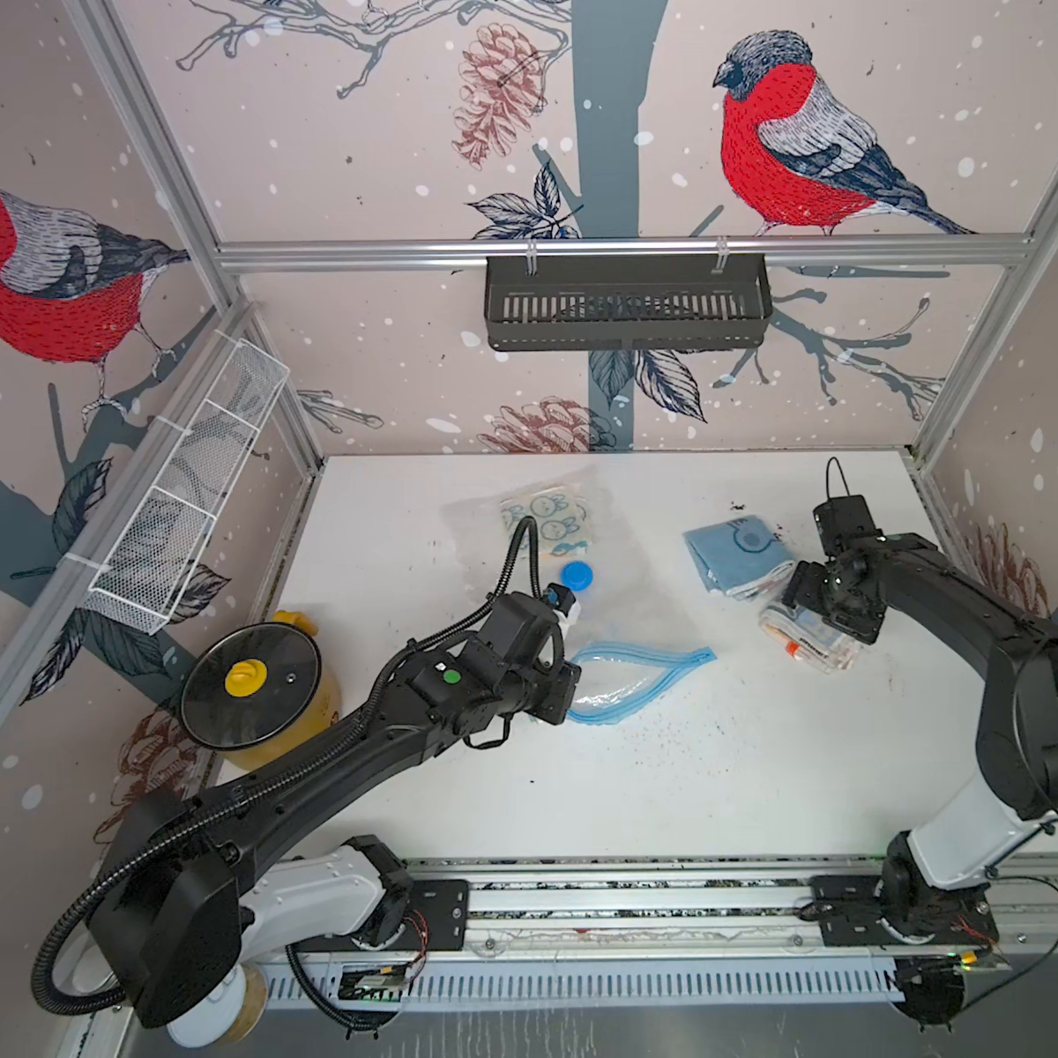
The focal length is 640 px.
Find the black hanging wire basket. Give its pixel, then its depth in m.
(532, 302), 0.954 m
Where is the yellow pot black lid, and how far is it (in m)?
(250, 681), 0.791 m
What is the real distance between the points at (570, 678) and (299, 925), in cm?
32.7
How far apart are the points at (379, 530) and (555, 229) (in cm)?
58.0
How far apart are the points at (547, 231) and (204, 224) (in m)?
0.482
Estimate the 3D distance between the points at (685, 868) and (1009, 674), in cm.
49.8
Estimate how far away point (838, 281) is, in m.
1.004
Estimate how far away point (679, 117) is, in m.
0.842
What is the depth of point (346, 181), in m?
0.883
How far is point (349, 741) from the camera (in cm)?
49.9
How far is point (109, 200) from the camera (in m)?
0.777
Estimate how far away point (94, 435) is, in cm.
75.4
